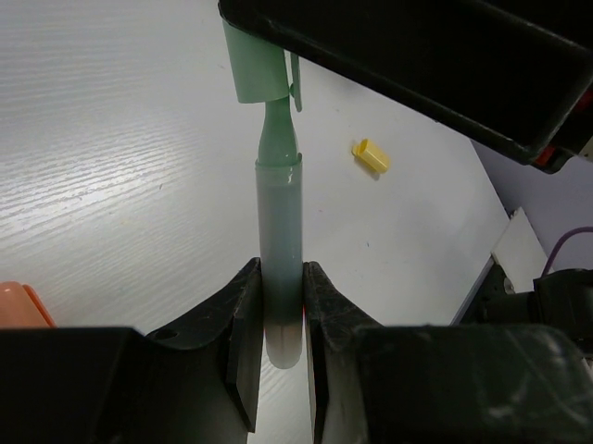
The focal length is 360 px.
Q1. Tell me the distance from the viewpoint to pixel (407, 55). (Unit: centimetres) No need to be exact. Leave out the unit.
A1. 8

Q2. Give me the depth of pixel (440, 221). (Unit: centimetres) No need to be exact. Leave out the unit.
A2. 47

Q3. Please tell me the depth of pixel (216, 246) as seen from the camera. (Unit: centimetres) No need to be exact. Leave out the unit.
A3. 26

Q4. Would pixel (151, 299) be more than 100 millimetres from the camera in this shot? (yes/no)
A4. Yes

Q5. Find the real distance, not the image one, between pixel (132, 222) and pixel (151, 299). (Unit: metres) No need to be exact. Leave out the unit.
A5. 0.05

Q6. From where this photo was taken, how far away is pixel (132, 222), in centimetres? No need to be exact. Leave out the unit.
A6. 23

